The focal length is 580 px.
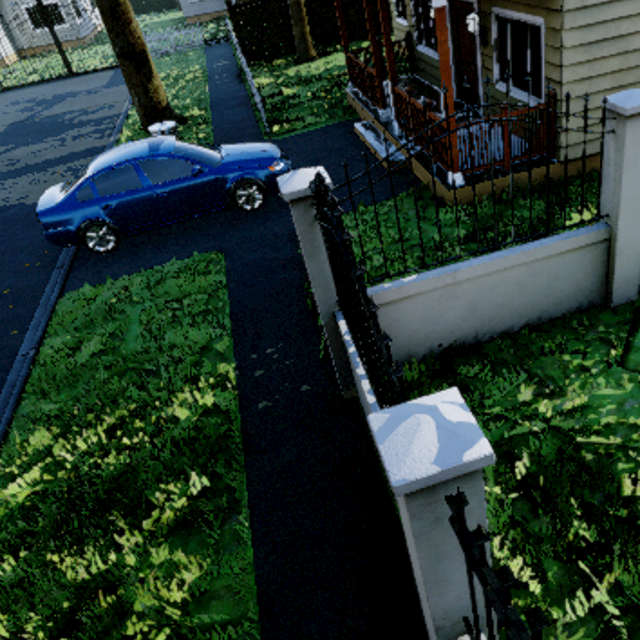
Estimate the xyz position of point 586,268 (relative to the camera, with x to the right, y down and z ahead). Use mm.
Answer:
(3045, -587, 6183)

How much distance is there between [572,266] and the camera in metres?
6.13

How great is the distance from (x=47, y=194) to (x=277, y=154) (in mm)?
4231

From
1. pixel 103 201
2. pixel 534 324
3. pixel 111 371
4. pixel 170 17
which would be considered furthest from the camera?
pixel 170 17

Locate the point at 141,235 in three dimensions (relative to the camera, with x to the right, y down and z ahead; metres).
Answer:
(-3.24, -1.59, 11.59)

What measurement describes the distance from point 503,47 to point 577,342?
21.9ft

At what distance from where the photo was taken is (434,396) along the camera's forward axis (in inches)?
101

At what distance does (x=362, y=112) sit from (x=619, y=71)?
6.99 meters

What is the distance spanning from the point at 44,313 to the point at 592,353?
8338 millimetres

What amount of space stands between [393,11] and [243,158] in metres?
11.6

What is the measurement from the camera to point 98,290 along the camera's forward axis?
10.0m

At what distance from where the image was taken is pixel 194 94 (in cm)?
2107

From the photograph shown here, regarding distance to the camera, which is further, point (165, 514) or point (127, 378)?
point (127, 378)

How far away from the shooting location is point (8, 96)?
93.1 ft

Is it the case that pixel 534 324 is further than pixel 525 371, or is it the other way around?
pixel 534 324

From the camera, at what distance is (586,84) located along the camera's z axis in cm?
854

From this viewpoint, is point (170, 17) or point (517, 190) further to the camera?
point (170, 17)

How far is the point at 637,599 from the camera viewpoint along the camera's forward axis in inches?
150

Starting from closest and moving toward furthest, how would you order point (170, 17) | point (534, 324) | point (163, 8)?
point (534, 324), point (170, 17), point (163, 8)

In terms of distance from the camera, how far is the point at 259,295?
867 cm

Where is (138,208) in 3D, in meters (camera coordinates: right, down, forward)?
(-3.13, -1.98, 10.97)

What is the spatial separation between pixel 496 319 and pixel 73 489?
15.7 feet

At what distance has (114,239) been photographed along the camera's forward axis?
1120cm
